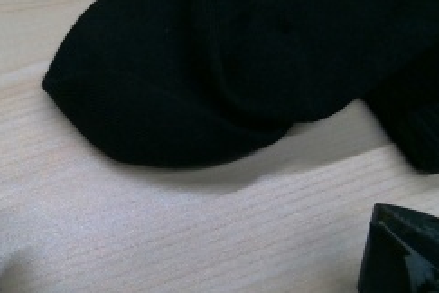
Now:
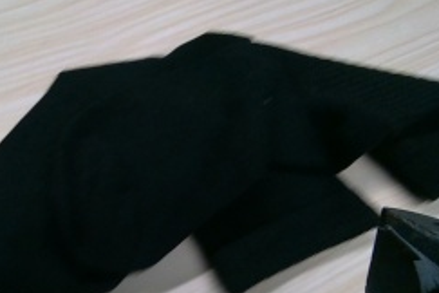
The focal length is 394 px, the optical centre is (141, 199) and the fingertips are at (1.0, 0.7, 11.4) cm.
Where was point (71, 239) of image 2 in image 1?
[221, 76]
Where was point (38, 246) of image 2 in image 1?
[175, 86]
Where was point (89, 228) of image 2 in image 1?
[242, 68]
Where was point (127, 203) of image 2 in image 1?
[289, 47]
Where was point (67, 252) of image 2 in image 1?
[214, 93]
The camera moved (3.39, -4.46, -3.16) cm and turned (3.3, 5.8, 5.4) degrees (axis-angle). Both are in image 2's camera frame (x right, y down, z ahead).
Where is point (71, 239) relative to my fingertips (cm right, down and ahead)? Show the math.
In image 1: (221, 76)
Lens distortion: small
Corrected for the turn = (221, 76) rotated by (-3.3, -5.8, -5.4) degrees = (169, 97)
Parallax in y = 97 - 239 = -142 px
Pixels from centre = 97 - 199 = -102 px
Depth = (focal length * move down - pixels from centre * move ahead) / parallax = (394 * (-4.46) - (-102) * (-3.16)) / (-142) = (-1757.24 - 322.32) / (-142) = -2079.56 / (-142) = 14.6 cm
Right of the camera = (x - centre x) * depth / focal length = (71 - 141) * 14.6 / 394 = -2.6 cm
Down from the camera = (y - centre y) * depth / focal length = (239 - 199) * 14.6 / 394 = 1.5 cm
From the fingertips = (right, down, depth) - fingertips = (-2.6, 1.5, 14.6) - (1.0, 0.7, 11.4) = (-3.6, 0.8, 3.2) cm
Would closing now pinch that exact spot? no
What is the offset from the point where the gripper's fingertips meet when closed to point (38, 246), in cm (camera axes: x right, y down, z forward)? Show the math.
In image 1: (175, 86)
Lens distortion: small
Corrected for the turn = (175, 86) rotated by (-3.3, -5.8, -5.4) degrees = (125, 110)
Parallax in y = 110 - 246 = -136 px
Pixels from centre = 110 - 199 = -89 px
Depth = (focal length * move down - pixels from centre * move ahead) / parallax = (394 * (-4.46) - (-89) * (-3.16)) / (-136) = (-1757.24 - 281.24) / (-136) = -2038.48 / (-136) = 15.0 cm
Right of the camera = (x - centre x) * depth / focal length = (38 - 141) * 15.0 / 394 = -3.9 cm
Down from the camera = (y - centre y) * depth / focal length = (246 - 199) * 15.0 / 394 = 1.8 cm
From the fingertips = (right, down, depth) - fingertips = (-3.9, 1.8, 15.0) - (1.0, 0.7, 11.4) = (-4.9, 1.1, 3.6) cm
Would closing now pinch that exact spot? no
